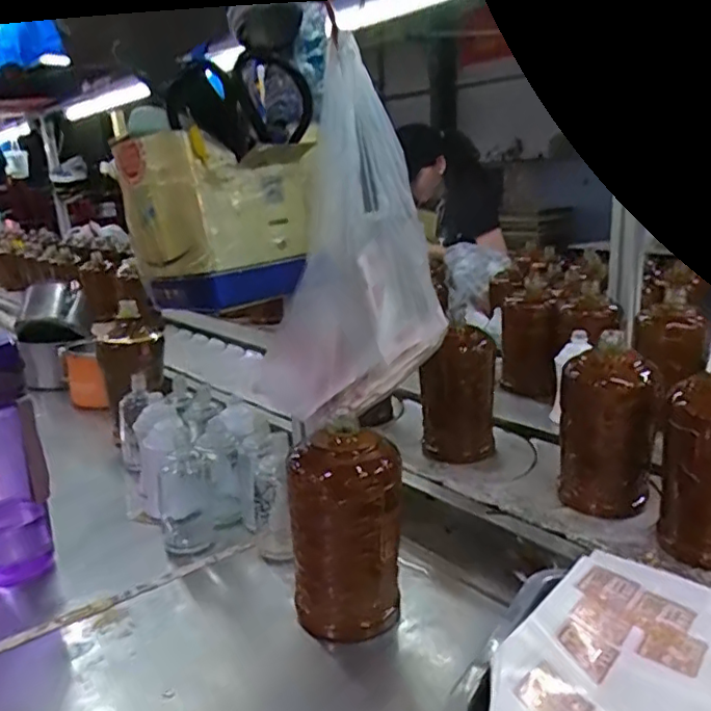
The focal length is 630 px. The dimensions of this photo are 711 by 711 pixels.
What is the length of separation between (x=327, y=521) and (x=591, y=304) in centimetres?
57.7

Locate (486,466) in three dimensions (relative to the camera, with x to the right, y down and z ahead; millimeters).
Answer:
(159, 134, 761)

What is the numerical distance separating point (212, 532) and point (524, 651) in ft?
1.297

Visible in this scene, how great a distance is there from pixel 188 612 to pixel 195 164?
0.373 m

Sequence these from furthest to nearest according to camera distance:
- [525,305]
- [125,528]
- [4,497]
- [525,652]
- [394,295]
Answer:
[525,305] > [125,528] > [4,497] > [394,295] > [525,652]

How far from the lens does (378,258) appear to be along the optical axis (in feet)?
1.718

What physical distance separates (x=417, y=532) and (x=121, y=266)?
1.147 meters

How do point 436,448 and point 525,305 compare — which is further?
point 525,305

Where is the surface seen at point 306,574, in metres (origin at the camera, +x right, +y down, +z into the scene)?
(-0.041, 0.180, 0.517)

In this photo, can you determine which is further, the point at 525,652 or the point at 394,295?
the point at 394,295

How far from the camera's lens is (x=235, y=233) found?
50.5 centimetres

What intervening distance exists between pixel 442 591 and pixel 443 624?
0.041 m

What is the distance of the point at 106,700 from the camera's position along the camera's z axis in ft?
1.507

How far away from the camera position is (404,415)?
93.3 cm

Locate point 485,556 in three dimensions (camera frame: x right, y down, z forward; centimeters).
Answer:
(13.9, 21.4, 66.8)

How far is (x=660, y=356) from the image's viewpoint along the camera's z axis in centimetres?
83.0

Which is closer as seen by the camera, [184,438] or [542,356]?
[184,438]

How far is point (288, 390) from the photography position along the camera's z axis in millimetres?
590

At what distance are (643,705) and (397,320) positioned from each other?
33.1 centimetres

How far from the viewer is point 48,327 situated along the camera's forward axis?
1.195m

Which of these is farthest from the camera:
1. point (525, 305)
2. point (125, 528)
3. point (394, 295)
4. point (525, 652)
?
point (525, 305)

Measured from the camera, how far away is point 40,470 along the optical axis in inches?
23.67

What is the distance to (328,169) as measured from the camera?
52.8 centimetres
